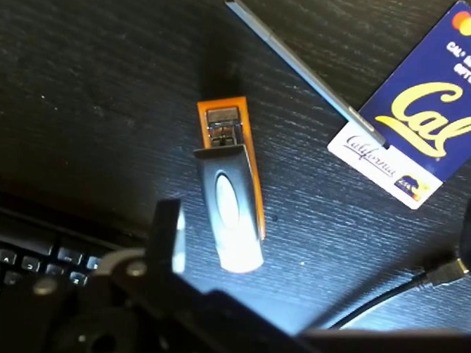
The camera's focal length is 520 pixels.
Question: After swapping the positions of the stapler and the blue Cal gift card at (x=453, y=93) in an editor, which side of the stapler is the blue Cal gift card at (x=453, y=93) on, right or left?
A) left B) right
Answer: A

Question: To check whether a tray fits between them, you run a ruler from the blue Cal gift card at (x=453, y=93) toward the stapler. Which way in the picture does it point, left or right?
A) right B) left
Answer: B

